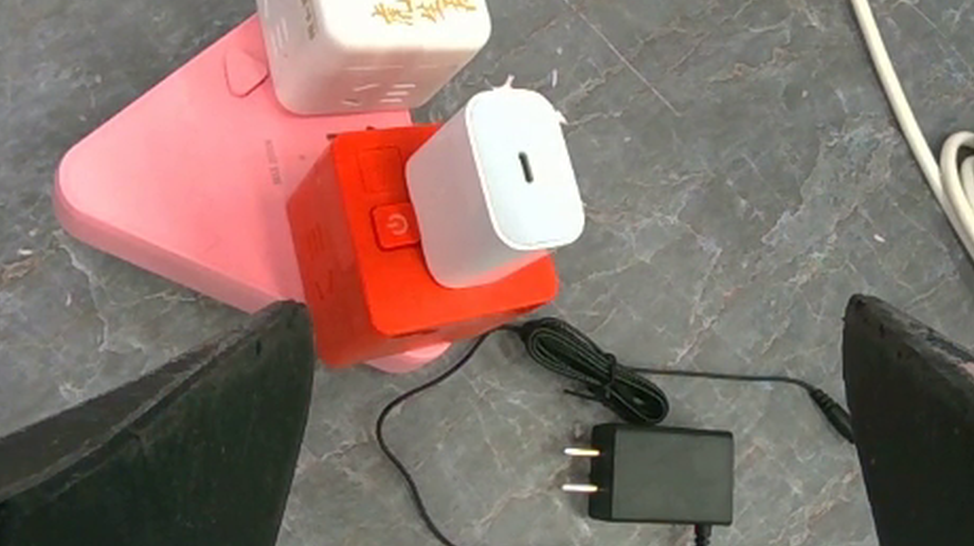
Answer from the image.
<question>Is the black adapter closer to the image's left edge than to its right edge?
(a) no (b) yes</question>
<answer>a</answer>
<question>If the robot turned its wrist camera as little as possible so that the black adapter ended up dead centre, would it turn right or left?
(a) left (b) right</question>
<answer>b</answer>
